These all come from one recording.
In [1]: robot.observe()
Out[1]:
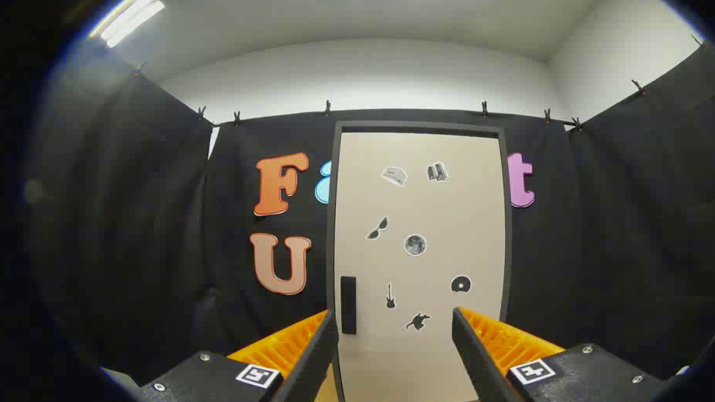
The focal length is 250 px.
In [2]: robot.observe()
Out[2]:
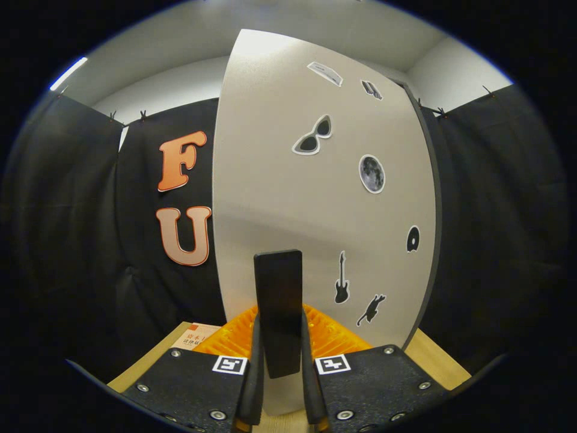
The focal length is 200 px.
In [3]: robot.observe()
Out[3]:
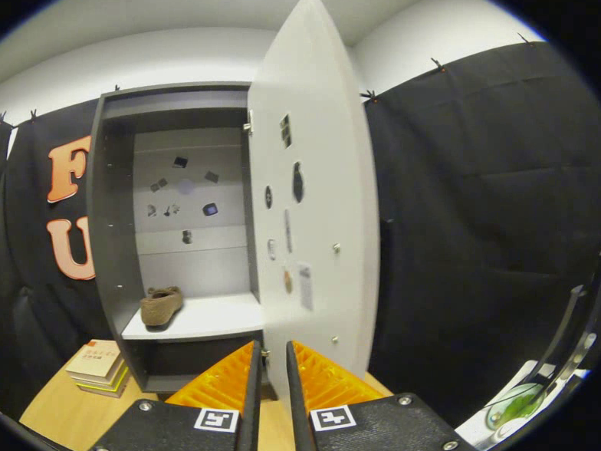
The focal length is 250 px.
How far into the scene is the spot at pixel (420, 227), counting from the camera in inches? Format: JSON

{"value_in": 39.4}

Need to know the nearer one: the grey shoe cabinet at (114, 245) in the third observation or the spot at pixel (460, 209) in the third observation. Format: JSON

{"value": "grey shoe cabinet at (114, 245) in the third observation"}

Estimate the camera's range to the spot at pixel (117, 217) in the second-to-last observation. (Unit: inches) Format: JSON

{"value_in": 27.6}

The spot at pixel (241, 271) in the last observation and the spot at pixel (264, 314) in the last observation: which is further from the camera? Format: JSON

{"value": "spot at pixel (241, 271) in the last observation"}

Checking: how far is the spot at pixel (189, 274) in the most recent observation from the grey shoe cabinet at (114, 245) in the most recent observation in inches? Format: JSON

{"value_in": 10.7}

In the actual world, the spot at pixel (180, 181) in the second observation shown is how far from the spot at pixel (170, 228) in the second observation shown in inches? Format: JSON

{"value_in": 9.4}

